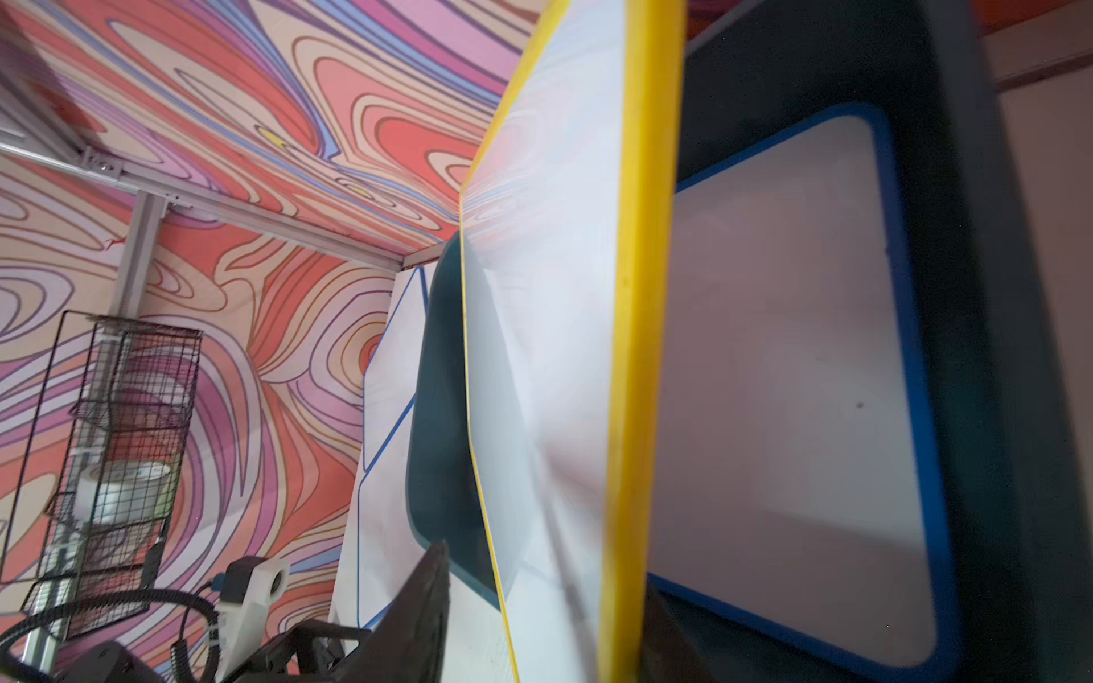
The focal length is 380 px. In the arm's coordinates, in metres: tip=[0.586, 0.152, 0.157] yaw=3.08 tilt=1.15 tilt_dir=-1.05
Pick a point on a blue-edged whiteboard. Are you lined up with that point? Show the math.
Blue-edged whiteboard: pixel (802, 537)
Where the gripper would land if lowered straight down: (756, 543)
Offset right in the image: about 0.020 m
Offset up in the image: about 0.003 m
Image right, in the arm's axes = (cos(yaw), sin(yaw)) = (cos(3.08), sin(3.08)) = (-0.998, 0.062)
Image up, in the arm's axes = (-sin(yaw), cos(yaw)) = (-0.062, -0.998)
Move = offset right * image right + offset up * image up = 0.020 * (-0.998, 0.062) + 0.003 * (-0.062, -0.998) = (-0.020, -0.002) m
New position = tip + move = (0.586, 0.152) + (-0.020, -0.002) = (0.566, 0.150) m
Distance to move = sqrt((-0.020)^2 + (-0.002)^2) = 0.02010 m
Lined up (within 0.02 m)? 0.02010 >= 0.02, so no
